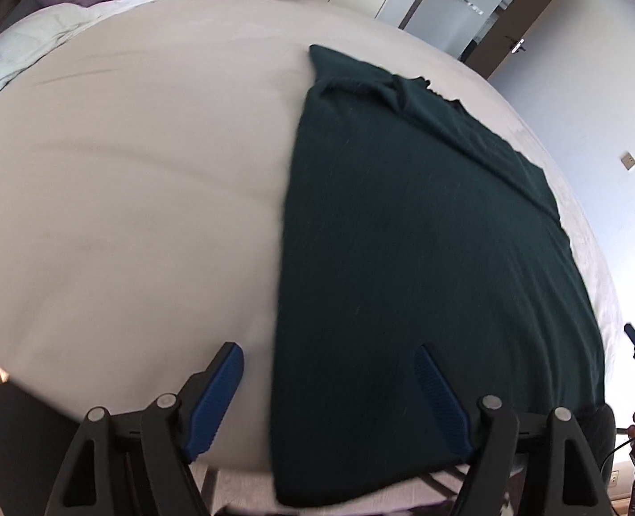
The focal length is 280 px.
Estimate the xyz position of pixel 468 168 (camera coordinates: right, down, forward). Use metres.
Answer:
(0.165, -0.101, 0.258)

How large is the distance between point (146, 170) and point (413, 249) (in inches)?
6.75

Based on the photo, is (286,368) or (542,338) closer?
(286,368)

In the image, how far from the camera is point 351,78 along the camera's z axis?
261mm

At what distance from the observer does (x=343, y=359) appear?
11.3 centimetres

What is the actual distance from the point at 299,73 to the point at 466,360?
0.320m

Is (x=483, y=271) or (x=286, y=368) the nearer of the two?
(x=286, y=368)

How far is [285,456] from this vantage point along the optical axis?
0.087 meters

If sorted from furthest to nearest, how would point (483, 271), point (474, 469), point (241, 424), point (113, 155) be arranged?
point (483, 271), point (113, 155), point (241, 424), point (474, 469)

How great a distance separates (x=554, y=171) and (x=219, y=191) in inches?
35.09

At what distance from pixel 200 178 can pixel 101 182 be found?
0.067 m

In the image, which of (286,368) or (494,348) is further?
(494,348)

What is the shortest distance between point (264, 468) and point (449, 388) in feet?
0.262

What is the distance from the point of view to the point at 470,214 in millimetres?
209

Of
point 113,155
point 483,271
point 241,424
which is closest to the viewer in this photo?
point 241,424

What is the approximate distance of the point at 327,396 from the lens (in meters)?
0.103

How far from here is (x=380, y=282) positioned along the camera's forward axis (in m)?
0.140

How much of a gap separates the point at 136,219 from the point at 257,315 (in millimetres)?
84

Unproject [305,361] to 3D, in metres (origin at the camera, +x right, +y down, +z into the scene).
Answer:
(-0.005, 0.043, 0.107)

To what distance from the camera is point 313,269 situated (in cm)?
13.1

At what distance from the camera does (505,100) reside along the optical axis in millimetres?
847

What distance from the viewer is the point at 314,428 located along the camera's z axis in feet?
0.313

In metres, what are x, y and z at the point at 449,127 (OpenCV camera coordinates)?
(0.169, -0.172, 0.300)
